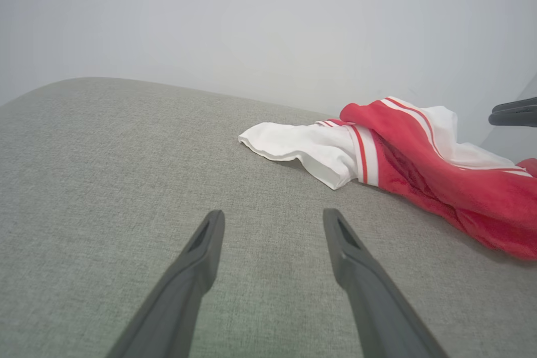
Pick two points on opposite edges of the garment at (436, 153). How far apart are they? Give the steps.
Actual span ≈ 9.4 cm
Edges: (417, 205), (452, 111)
Span in pixels = sqrt((452 - 417)^2 + (205 - 111)^2) = 100 px
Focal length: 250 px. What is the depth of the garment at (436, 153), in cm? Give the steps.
Distance = focal length * actual span / span in pixels = 250 * 9.4 / 100 = 23.5 cm
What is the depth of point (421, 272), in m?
0.184
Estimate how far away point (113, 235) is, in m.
0.168
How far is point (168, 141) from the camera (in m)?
0.257
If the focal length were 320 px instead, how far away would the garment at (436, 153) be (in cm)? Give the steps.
Distance = focal length * actual span / span in pixels = 320 * 9.4 / 100 = 30.1 cm
